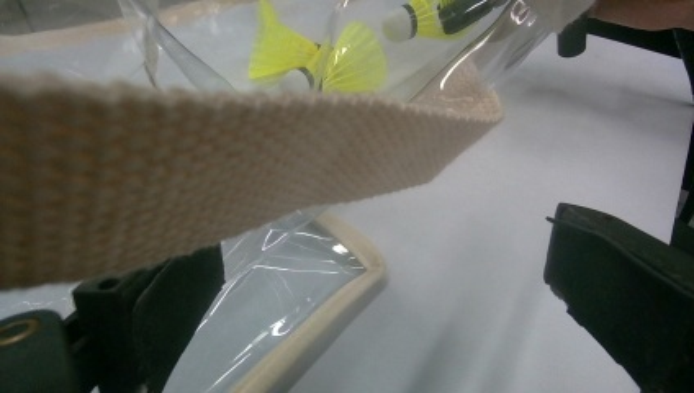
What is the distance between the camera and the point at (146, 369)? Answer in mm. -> 60
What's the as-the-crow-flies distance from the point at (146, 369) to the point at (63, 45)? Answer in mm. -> 409
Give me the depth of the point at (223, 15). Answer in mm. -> 443
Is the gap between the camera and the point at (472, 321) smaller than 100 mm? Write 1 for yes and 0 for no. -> 0
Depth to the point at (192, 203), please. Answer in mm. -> 40
